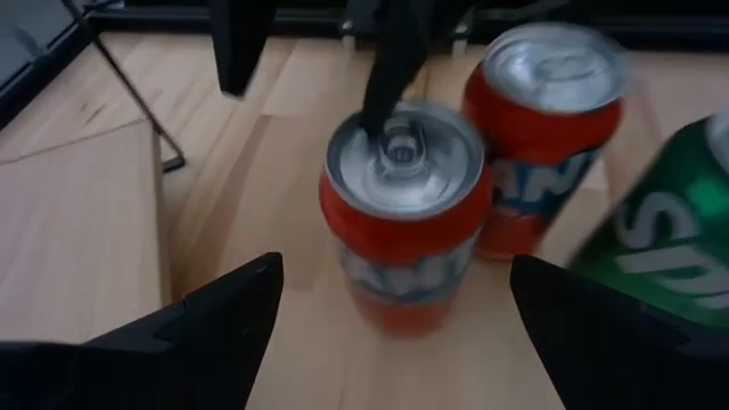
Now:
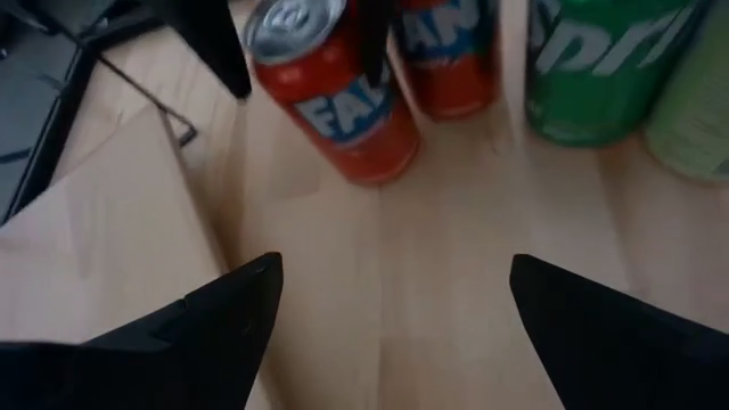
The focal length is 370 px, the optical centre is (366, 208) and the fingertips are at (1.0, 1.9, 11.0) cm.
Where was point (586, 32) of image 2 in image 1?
[711, 266]
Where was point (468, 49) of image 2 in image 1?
[540, 210]
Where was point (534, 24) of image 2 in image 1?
[640, 224]
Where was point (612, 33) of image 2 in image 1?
out of view
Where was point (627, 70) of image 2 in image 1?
[726, 310]
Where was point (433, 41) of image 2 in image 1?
[515, 194]
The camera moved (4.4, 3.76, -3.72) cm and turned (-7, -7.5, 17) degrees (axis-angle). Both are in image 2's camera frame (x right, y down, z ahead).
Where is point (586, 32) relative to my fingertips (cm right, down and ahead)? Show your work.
In image 1: (711, 266)
Lens distortion: small
Without the rotation = (711, 266) rotated by (7, 7.5, -17) degrees = (812, 99)
Shift in x = 812 - 586 = 226 px
Pixels from centre = 812 - 366 = 446 px
Depth = (focal length * move right - pixels from centre * move ahead) / shift = (370 * 4.4 - 446 * (-3.72)) / 226 = (1628 - (-1659.12)) / 226 = 3287.12 / 226 = 14.5 cm
Right of the camera = (x - centre x) * depth / focal length = (586 - 366) * 14.5 / 370 = 8.6 cm
Down from the camera = (y - centre y) * depth / focal length = (32 - 208) * 14.5 / 370 = -6.9 cm
From the fingertips = (right, down, depth) - fingertips = (8.6, -6.9, 14.5) - (1.0, 1.9, 11.0) = (7.6, -8.8, 3.5) cm
Between the fingers? no
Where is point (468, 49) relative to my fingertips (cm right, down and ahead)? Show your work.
In image 1: (540, 210)
Lens distortion: small
Without the rotation = (540, 210) rotated by (7, 7.5, -17) degrees = (591, 100)
Shift in x = 591 - 468 = 123 px
Pixels from centre = 591 - 366 = 225 px
Depth = (focal length * move right - pixels from centre * move ahead) / shift = (370 * 4.4 - 225 * (-3.72)) / 123 = (1628 - (-837)) / 123 = 2465 / 123 = 20.0 cm
Right of the camera = (x - centre x) * depth / focal length = (468 - 366) * 20.0 / 370 = 5.5 cm
Down from the camera = (y - centre y) * depth / focal length = (49 - 208) * 20.0 / 370 = -8.6 cm
From the fingertips = (right, down, depth) - fingertips = (5.5, -8.6, 20.0) - (1.0, 1.9, 11.0) = (4.5, -10.5, 9.0) cm
Between the fingers? no
